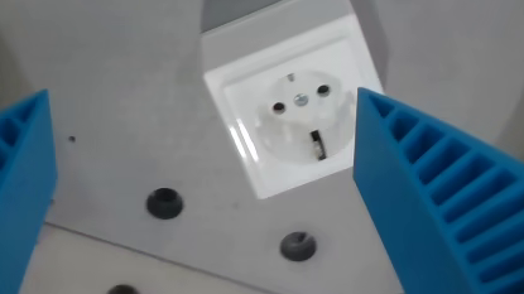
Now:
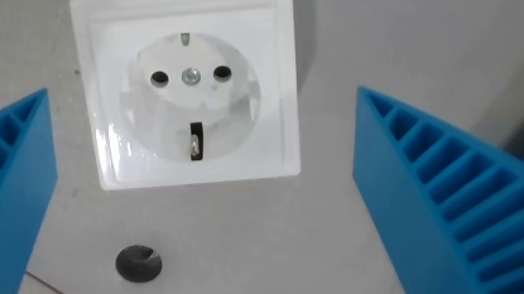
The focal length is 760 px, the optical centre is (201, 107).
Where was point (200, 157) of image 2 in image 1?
[324, 156]
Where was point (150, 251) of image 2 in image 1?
[304, 234]
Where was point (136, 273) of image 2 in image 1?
[297, 254]
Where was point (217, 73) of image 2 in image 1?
[320, 91]
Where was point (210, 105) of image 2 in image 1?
[320, 115]
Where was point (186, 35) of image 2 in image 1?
[291, 75]
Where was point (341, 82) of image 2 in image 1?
[415, 67]
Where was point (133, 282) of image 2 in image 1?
[296, 261]
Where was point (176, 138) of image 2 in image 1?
[302, 147]
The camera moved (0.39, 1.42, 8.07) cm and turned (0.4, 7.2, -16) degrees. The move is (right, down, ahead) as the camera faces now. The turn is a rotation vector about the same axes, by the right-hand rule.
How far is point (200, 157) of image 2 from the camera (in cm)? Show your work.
In image 1: (324, 156)
Lens distortion: small
Corrected for the turn = (324, 156) rotated by (-0.4, -7.2, 16) degrees = (210, 179)
Shift in y = 179 - 157 = 22 px
Pixels from centre = 179 - 107 = 72 px
Depth = (focal length × move down - pixels from centre × move ahead) / shift = (760 × 1.42 - 72 × 8.07) / 22 = (1079.2 - 581.04) / 22 = 498.16 / 22 = 22.6 cm
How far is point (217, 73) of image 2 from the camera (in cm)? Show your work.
In image 1: (320, 91)
Lens distortion: small
Corrected for the turn = (320, 91) rotated by (-0.4, -7.2, 16) degrees = (224, 116)
Shift in y = 116 - 73 = 43 px
Pixels from centre = 116 - 107 = 9 px
Depth = (focal length × move down - pixels from centre × move ahead) / shift = (760 × 1.42 - 9 × 8.07) / 43 = (1079.2 - 72.63) / 43 = 1006.57 / 43 = 23.4 cm
